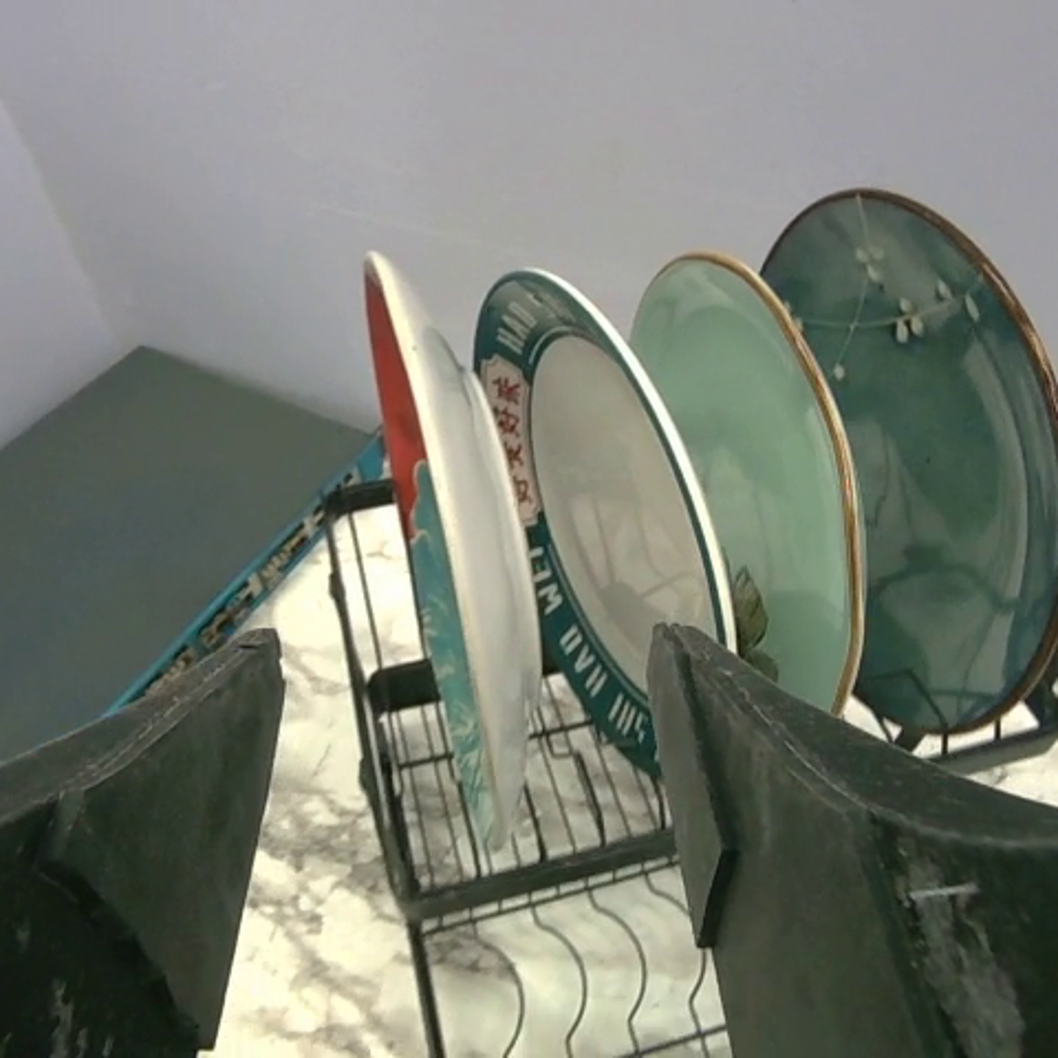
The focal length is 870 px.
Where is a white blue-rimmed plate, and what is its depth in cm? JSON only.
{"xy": [622, 545], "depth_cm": 34.9}
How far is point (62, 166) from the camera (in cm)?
72.0
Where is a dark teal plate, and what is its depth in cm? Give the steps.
Location: (922, 340)
Edges: (880, 193), (996, 715)
Apparent span = √((996 - 880)² + (715 - 193)²) = 535 px
Real span ≈ 18.3 cm
Depth = focal length × real span / apparent span = 870 × 18.3 / 535 = 29.8 cm
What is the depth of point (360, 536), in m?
0.734
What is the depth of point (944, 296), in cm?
28.5
